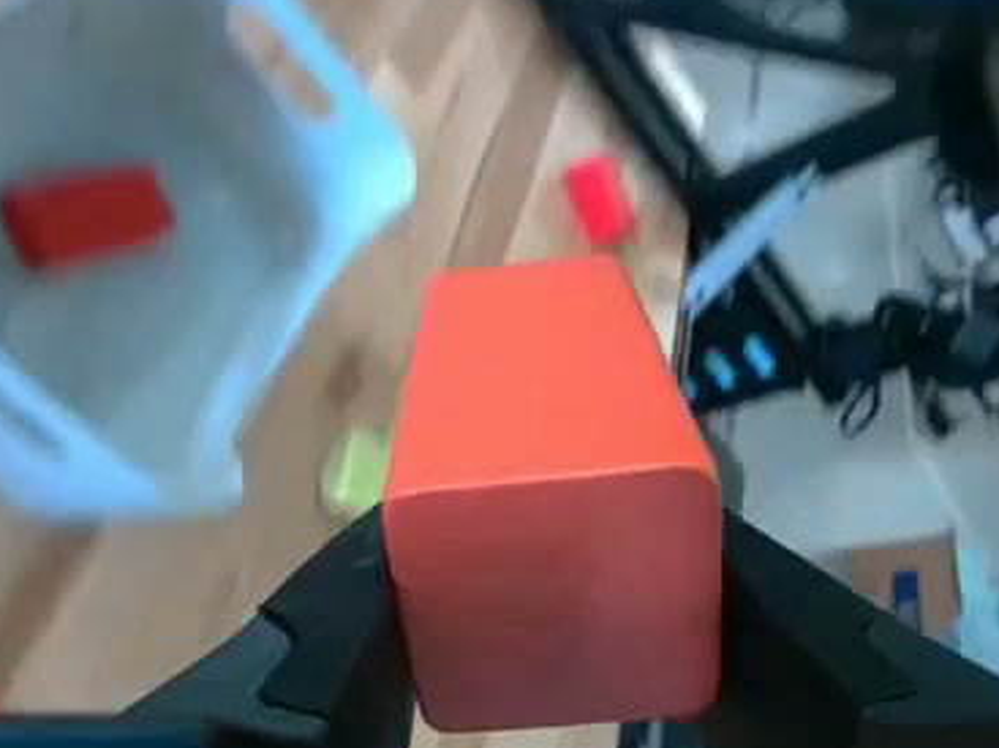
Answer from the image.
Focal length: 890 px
The camera sees the orange block seen at [553, 485] at a depth of 81 millimeters.
A grasp on the orange block seen at [553, 485] requires a jaw opening of about 30 millimeters.
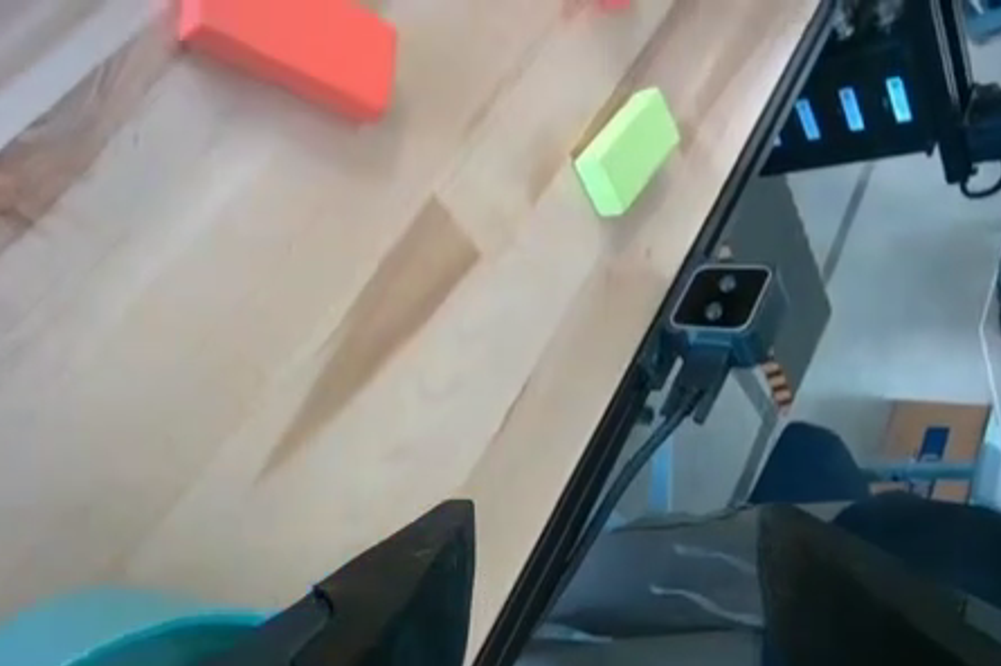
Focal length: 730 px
The camera sees the green block seen at [619, 160] at a depth of 328 millimeters.
A grasp on the green block seen at [619, 160] requires a jaw opening of about 34 millimeters.
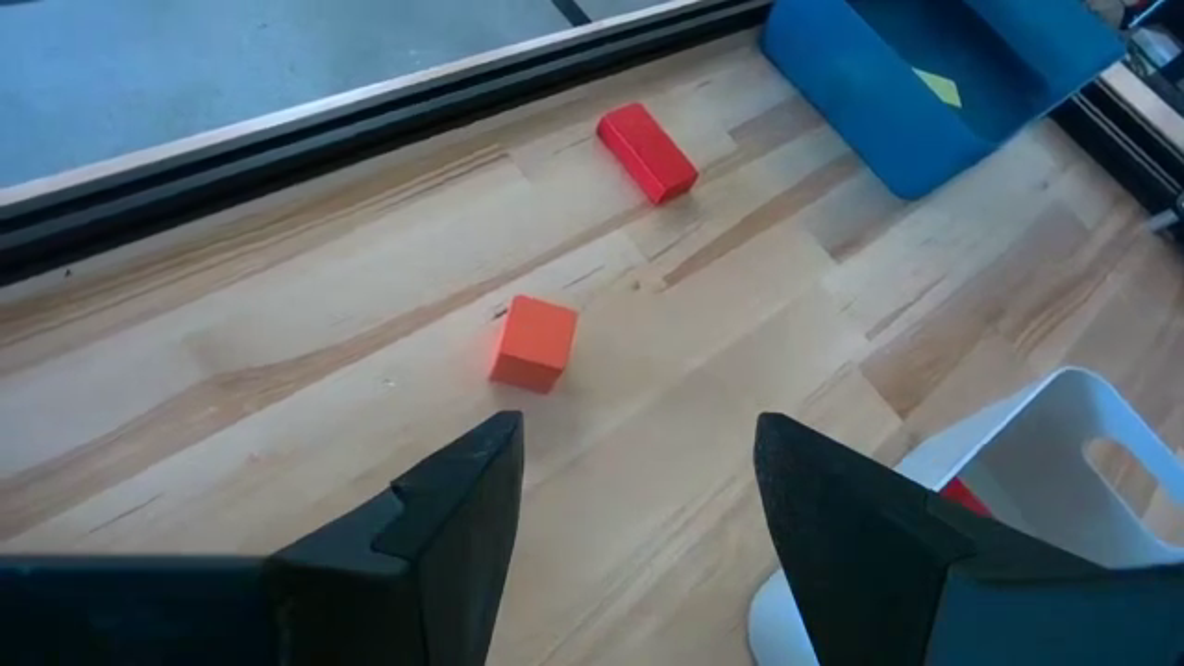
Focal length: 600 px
The camera sees the orange cube seen at [537, 339] at a depth of 257 millimeters.
A grasp on the orange cube seen at [537, 339] requires a jaw opening of about 31 millimeters.
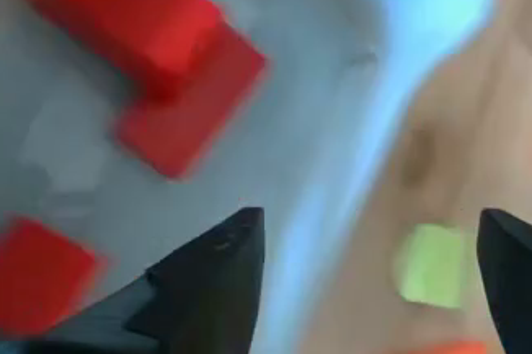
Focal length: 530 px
The camera sees the yellow-green cube seen at [433, 263] at a depth of 248 millimeters.
A grasp on the yellow-green cube seen at [433, 263] requires a jaw opening of about 35 millimeters.
